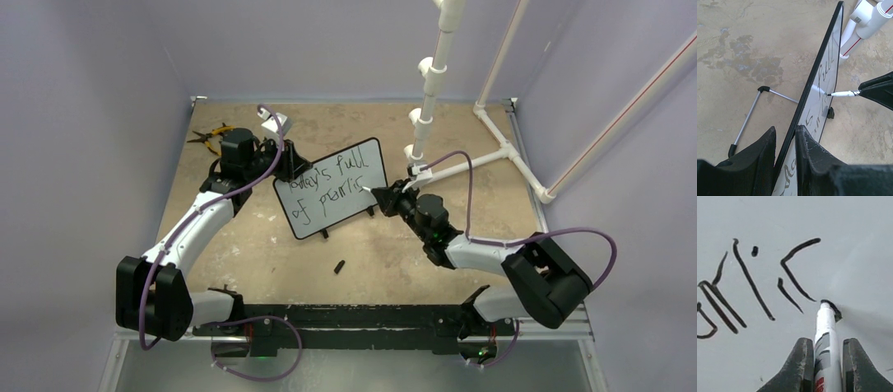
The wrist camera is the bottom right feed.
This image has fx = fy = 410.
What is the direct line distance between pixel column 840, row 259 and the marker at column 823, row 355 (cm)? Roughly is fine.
~5 centimetres.
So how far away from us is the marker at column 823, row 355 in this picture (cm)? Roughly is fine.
~14 centimetres.
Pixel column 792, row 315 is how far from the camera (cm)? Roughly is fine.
~21 centimetres.
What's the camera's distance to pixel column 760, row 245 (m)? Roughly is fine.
~0.19 metres.
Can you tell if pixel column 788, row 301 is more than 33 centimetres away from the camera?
No.
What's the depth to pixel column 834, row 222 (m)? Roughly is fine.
~0.17 metres.
